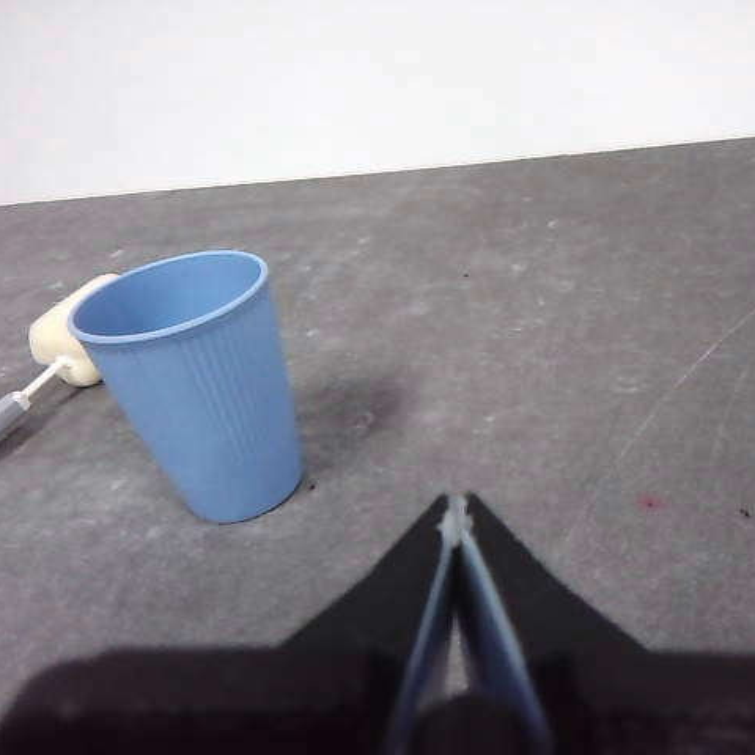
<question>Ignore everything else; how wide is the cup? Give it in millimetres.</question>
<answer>66</answer>
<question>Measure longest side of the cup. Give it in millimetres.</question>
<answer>116</answer>
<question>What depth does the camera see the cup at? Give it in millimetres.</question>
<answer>243</answer>
